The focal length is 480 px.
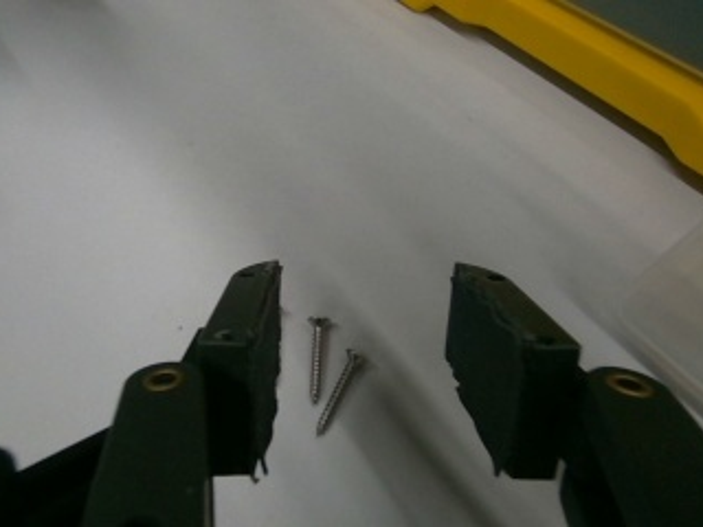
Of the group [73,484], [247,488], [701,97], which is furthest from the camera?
[701,97]

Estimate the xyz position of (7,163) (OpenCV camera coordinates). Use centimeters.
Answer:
(-13.3, -3.9, 17.4)

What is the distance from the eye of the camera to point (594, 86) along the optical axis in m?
0.169

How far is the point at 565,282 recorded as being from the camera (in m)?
0.150

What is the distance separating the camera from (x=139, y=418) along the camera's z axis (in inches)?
2.31

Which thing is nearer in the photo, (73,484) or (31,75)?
(73,484)

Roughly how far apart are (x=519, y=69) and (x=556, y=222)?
0.229ft

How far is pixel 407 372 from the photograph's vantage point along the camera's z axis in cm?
13.8

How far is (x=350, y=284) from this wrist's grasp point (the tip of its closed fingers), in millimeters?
37

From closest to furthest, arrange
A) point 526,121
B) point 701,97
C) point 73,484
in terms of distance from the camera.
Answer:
point 73,484 < point 701,97 < point 526,121

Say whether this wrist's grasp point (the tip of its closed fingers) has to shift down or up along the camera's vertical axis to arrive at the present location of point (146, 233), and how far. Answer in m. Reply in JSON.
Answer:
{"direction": "up", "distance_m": 0.019}

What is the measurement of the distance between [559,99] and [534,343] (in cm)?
14.2

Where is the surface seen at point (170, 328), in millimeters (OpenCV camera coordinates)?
(-56, 20, 144)

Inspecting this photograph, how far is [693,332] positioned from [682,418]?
9.7cm

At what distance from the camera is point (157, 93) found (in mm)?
188

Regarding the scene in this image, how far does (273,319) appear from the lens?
0.289ft

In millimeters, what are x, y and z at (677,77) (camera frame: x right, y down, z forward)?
(100, -57, 153)

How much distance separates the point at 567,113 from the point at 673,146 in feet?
0.118

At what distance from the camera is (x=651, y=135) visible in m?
0.175

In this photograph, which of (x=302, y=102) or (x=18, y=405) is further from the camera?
(x=302, y=102)

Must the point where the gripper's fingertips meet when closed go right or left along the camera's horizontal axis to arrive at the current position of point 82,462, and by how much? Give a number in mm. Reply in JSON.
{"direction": "left", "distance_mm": 36}

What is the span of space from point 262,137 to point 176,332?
0.261ft

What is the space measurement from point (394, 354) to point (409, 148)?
76 mm

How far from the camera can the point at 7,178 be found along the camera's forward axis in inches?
6.69

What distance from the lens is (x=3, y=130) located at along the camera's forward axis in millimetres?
181

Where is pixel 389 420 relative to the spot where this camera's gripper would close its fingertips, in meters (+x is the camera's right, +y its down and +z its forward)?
(0.010, 0.035, 0.019)

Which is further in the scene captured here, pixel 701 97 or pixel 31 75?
pixel 31 75
